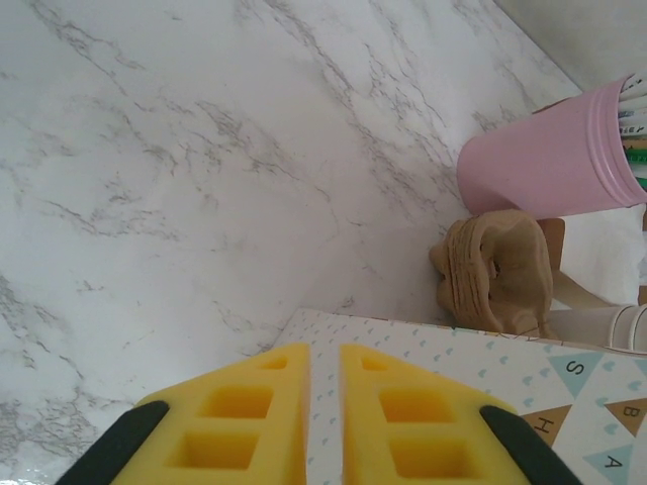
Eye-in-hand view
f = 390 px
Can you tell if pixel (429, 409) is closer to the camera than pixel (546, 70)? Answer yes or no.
Yes.
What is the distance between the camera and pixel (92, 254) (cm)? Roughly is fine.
26cm.
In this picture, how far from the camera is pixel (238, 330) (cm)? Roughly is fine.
30cm.
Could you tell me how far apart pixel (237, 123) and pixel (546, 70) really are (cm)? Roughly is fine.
46cm.
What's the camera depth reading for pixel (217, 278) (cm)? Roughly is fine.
29cm.
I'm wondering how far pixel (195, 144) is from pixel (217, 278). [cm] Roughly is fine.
10cm.
